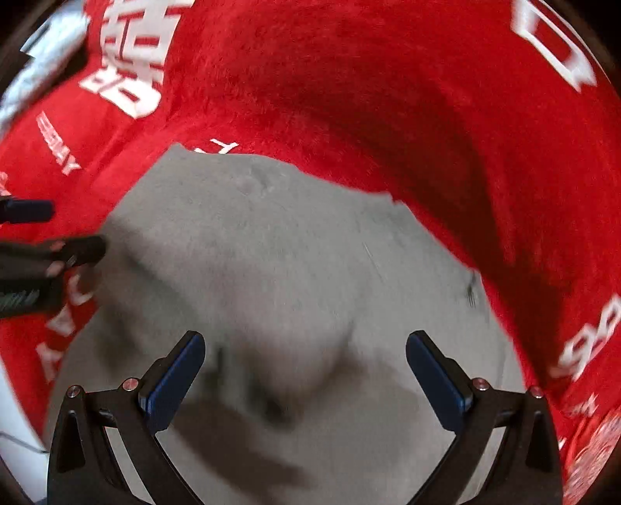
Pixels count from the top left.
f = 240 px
straight-line distance the surface at <99, 277> to the surface at <120, 184> = 4.3 in
the surface at <223, 347> camera range = 5.3 in
the surface at <386, 378> observed depth = 5.8 in
